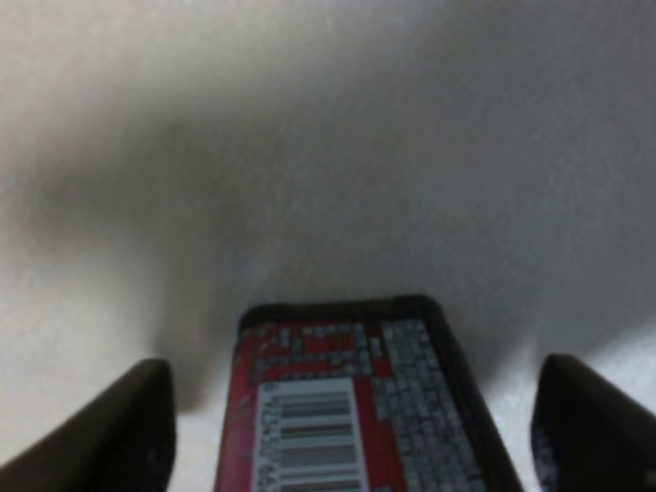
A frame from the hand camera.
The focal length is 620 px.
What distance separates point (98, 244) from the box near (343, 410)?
My estimate is 54 millimeters.
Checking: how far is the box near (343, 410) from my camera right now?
Somewhere near 99 millimeters.
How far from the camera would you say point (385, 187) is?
Depth: 115 millimeters.
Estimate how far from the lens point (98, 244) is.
It's about 115 millimeters away.
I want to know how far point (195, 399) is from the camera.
The camera is 132 millimeters from point (195, 399).
